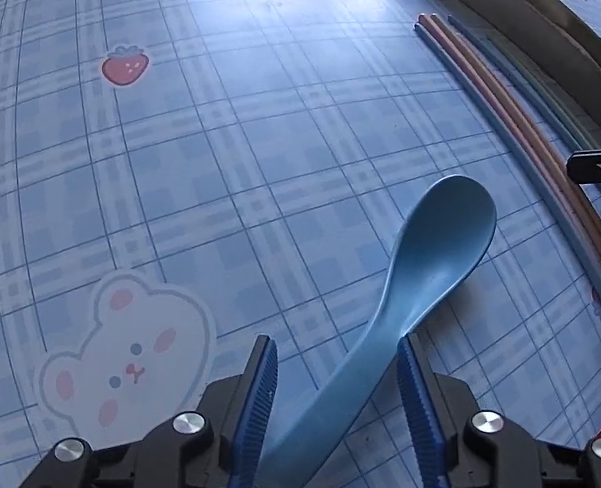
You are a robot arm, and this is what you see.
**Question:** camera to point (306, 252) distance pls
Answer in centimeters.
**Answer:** 15.8 cm from the camera.

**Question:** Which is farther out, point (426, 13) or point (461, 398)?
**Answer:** Point (426, 13) is farther.

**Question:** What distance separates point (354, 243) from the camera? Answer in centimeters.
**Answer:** Depth: 16.4 cm.

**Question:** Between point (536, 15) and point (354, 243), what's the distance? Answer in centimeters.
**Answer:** Around 25.9 cm.

